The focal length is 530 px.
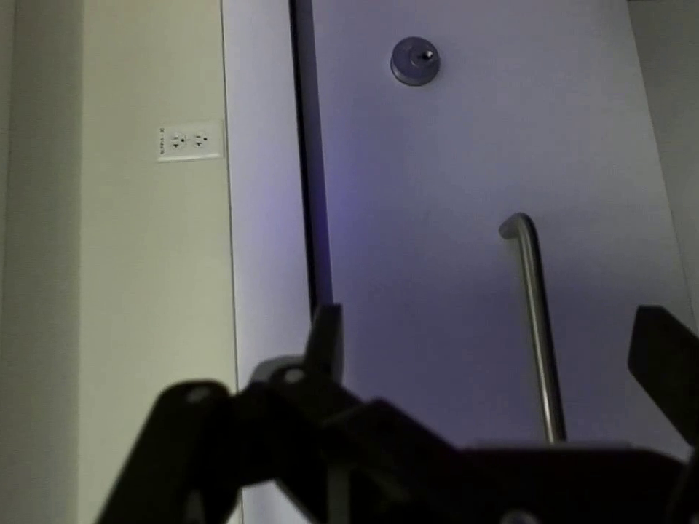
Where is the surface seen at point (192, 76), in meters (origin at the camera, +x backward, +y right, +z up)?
(-0.968, -0.276, 0.329)

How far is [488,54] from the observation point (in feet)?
0.85

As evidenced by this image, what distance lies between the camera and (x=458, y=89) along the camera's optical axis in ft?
0.83

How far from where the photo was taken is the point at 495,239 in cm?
23.7

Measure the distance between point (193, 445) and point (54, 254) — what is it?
93.0 centimetres

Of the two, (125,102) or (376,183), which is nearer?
(376,183)

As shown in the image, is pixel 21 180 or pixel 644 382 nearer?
pixel 644 382

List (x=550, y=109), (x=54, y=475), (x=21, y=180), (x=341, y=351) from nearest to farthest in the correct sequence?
1. (x=341, y=351)
2. (x=550, y=109)
3. (x=54, y=475)
4. (x=21, y=180)

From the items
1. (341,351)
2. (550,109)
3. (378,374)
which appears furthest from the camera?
(550,109)

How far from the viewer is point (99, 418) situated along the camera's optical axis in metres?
0.85

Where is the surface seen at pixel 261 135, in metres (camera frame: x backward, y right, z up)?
(-0.296, -0.048, 0.070)

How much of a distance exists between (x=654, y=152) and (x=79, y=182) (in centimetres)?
91.3

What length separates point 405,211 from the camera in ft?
0.79

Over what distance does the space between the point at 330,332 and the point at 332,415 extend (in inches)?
1.61

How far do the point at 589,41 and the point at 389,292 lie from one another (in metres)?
0.16

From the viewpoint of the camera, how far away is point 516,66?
25.7 centimetres

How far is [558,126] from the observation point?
0.818 feet

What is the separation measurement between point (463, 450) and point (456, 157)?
0.18 meters

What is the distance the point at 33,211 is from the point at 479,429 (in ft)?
3.02

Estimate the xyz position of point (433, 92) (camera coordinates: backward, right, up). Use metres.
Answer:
(-0.254, 0.040, 0.081)

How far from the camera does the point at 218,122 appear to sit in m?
0.95

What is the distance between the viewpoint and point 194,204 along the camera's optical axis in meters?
0.92

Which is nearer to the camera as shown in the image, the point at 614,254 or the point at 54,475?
the point at 614,254
